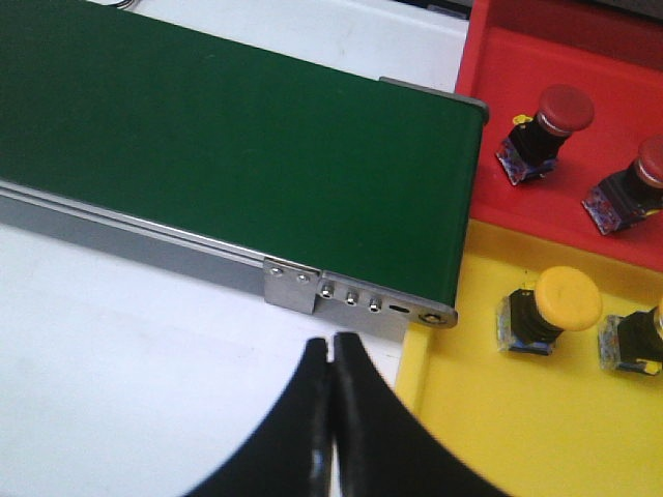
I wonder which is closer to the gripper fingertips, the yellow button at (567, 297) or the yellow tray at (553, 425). the yellow button
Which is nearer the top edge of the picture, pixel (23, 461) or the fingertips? the fingertips
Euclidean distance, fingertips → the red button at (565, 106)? 30.1 cm
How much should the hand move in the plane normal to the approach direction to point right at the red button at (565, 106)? right 15.4 cm and up 3.2 cm
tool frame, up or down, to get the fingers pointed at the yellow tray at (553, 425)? down
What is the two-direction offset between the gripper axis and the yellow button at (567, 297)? right 12.8 cm and down 6.1 cm
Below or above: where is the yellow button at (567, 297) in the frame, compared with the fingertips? above
